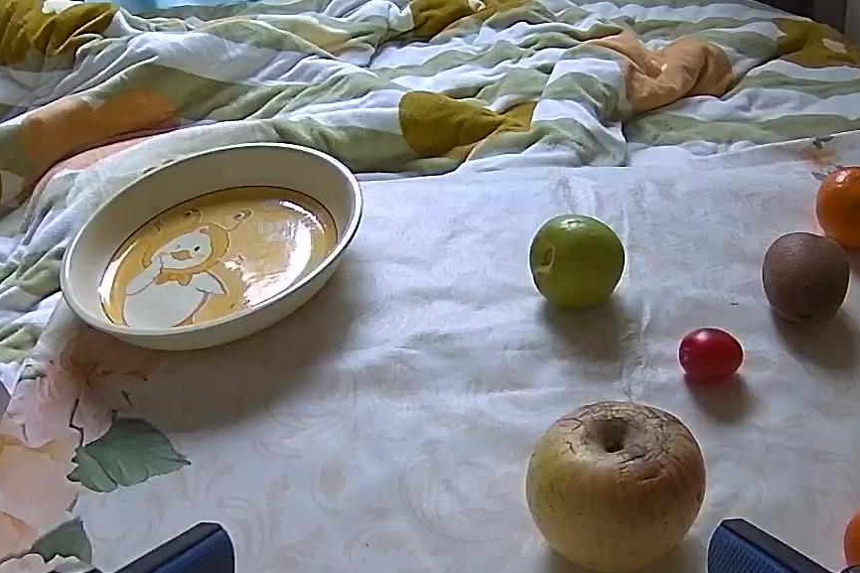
If you widened the canvas to add room next to the cherry tomato at (709, 354) on the side away from the green apple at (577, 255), which edge would you extend, right or left?
right
Is it accurate to tell a viewer of this photo that the kiwi sits on the left side of the green apple?
no
Is the horizontal gap from the cherry tomato at (709, 354) to the right edge bigger than half the image width?
no
What sign is the kiwi's horizontal offset from centre if rightward counts as positive, negative or positive?
positive
